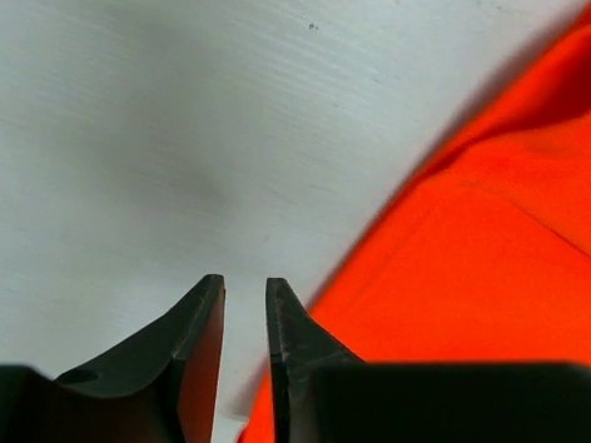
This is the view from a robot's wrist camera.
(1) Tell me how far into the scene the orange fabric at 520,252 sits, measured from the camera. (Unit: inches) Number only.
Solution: 8.4
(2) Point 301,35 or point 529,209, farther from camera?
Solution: point 529,209
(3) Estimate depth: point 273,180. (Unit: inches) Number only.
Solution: 7.4
